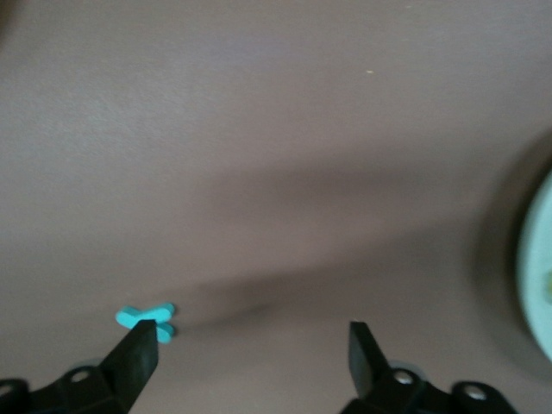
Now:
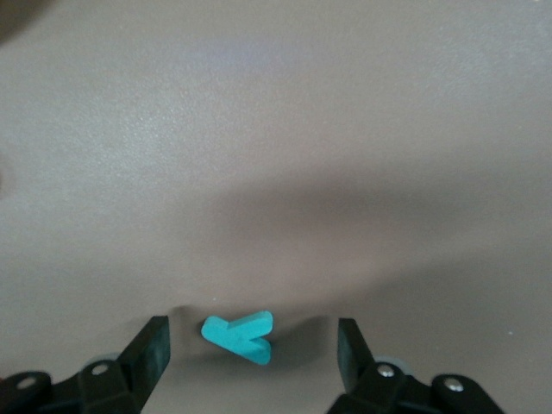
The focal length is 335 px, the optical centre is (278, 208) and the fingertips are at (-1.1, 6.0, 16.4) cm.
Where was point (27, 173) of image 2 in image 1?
out of view
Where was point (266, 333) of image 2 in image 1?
[166, 320]
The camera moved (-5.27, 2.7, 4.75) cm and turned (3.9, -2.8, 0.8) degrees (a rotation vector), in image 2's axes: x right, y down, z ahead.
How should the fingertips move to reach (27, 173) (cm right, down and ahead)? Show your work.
Match in image 1: out of view, so can't triangulate
Estimated depth ≈ 15.5 cm
Right of the camera ≈ -11.8 cm
Down from the camera ≈ -1.6 cm
Offset = (right, down, depth) - fingertips = (-11.8, -1.6, 15.5) - (-1.1, 6.0, 16.4) = (-10.7, -7.6, -0.9) cm
Between the fingers? no
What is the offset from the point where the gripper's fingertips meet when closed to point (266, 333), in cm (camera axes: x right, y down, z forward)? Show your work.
Match in image 1: (166, 320)
Lens distortion: small
Without the rotation = (166, 320) rotated by (-3.9, 2.8, -0.8) degrees = (183, 346)
Parallax in x = 183 - 266 = -83 px
Pixels from centre = 183 - 278 = -95 px
Depth = (focal length * move right - pixels from centre * move ahead) / parallax = (335 * (-5.27) - (-95) * 4.75) / (-83) = (-1765.45 - (-451.25)) / (-83) = -1314.2 / (-83) = 15.8 cm
Right of the camera = (x - centre x) * depth / focal length = (266 - 278) * 15.8 / 335 = -0.6 cm
Down from the camera = (y - centre y) * depth / focal length = (333 - 208) * 15.8 / 335 = 5.9 cm
Offset = (right, down, depth) - fingertips = (-0.6, 5.9, 15.8) - (-1.1, 6.0, 16.4) = (0.5, -0.1, -0.6) cm
Between the fingers? yes
